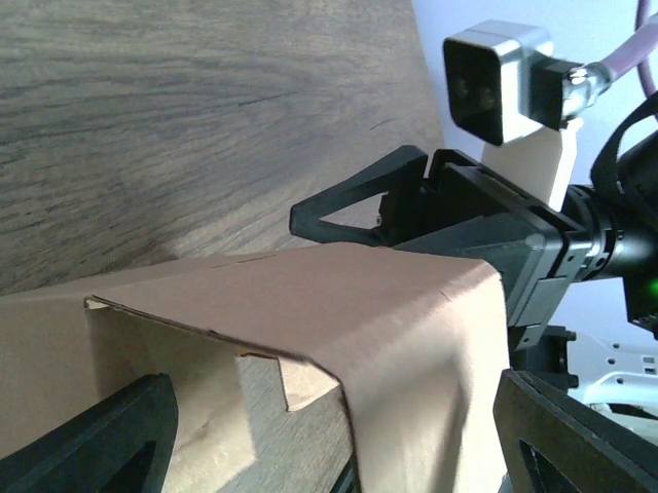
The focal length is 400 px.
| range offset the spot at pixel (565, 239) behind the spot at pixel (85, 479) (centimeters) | 9.4 |
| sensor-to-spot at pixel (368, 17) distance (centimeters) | 46.1 |
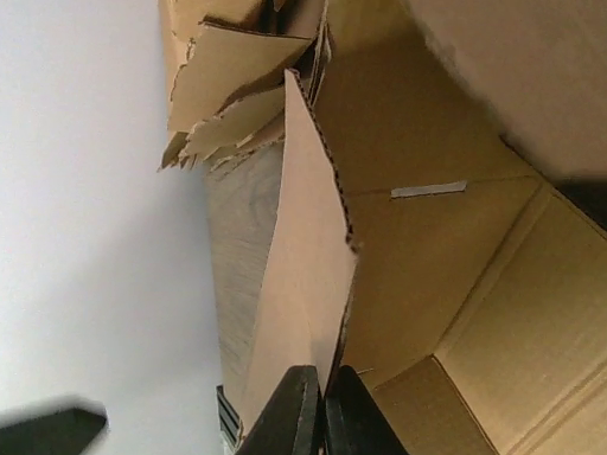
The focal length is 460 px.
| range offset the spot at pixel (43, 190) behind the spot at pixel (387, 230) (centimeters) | 49.3 |
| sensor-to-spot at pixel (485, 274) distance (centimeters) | 18.9 |
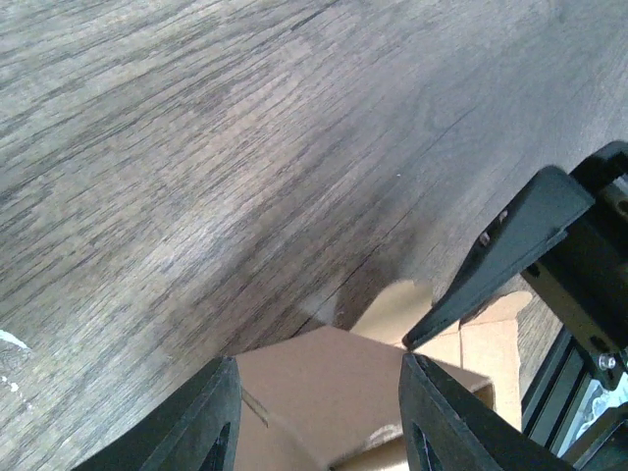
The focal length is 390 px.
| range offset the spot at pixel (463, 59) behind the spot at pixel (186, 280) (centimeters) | 9.9 |
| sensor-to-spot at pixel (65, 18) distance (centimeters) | 15.3 |
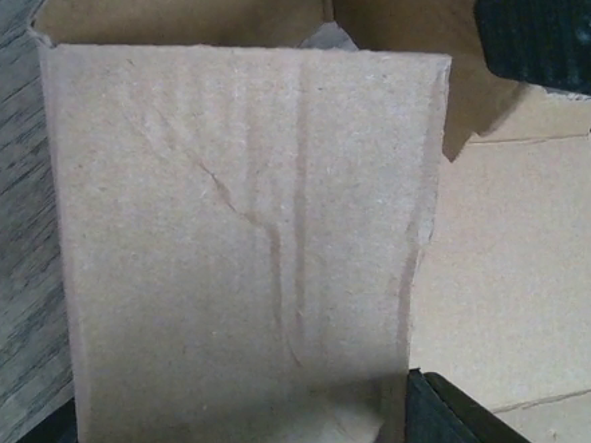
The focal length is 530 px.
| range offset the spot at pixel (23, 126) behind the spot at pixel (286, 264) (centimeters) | 8.0 |
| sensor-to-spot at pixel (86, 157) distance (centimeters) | 6.9 |
